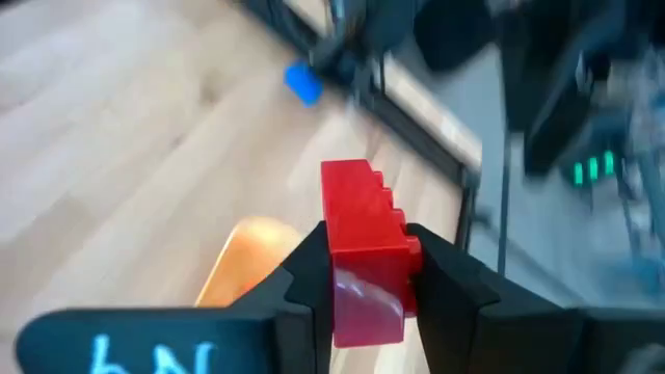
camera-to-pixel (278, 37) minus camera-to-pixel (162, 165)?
19.9cm
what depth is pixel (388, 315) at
8.9cm
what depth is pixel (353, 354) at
45.0cm
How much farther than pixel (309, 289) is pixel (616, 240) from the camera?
318.3cm
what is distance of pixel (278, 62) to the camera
59.1cm
